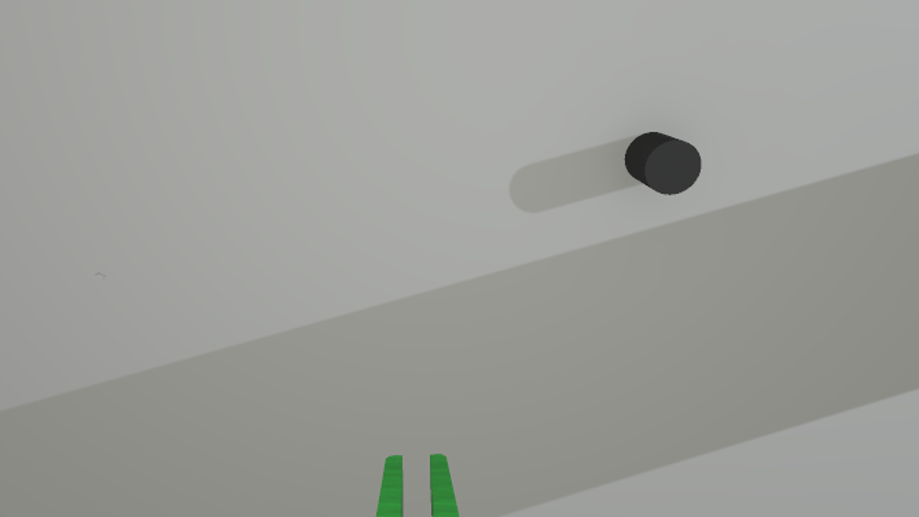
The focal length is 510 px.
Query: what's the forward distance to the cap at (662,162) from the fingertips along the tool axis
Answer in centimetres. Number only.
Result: 5.2
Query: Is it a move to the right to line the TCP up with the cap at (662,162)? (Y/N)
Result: Y.
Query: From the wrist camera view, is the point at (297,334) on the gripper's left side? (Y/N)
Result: Y.
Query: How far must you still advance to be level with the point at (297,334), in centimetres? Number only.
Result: 6.9
